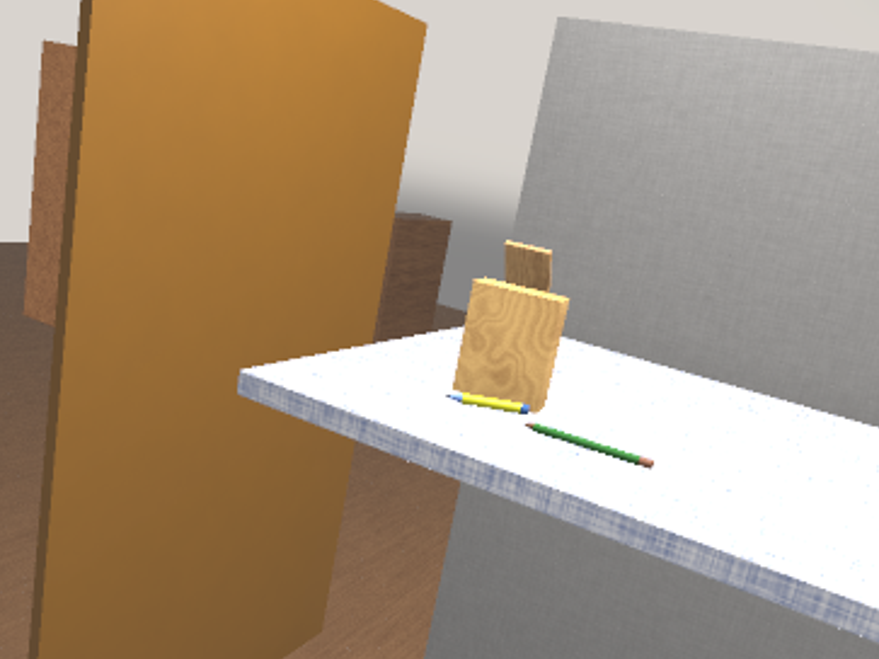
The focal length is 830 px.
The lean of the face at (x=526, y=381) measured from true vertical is 0°.
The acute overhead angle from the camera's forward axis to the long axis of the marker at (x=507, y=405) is 87°.
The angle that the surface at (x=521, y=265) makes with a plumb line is 37°.
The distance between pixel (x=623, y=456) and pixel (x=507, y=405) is 154 millimetres.
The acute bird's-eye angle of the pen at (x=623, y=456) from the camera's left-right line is 26°.
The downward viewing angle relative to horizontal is 12°.
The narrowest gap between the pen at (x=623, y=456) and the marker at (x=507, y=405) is 44 millimetres.
